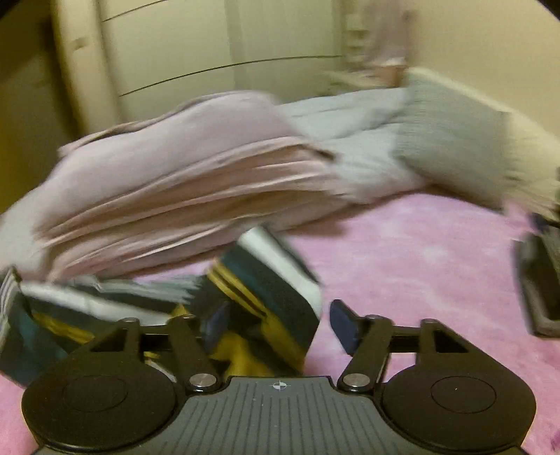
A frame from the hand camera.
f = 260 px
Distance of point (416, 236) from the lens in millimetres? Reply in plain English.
The camera is 540 mm from point (416, 236).

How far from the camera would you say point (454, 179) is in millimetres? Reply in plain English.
581 mm, roughly.

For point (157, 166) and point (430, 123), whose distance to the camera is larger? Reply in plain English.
Point (430, 123) lies farther out.

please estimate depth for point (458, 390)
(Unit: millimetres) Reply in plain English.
Roughly 42 mm from the viewpoint.

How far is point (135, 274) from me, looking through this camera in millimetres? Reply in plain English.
I'd estimate 518 mm.

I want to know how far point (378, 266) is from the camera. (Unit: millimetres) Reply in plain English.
Looks like 499 mm.

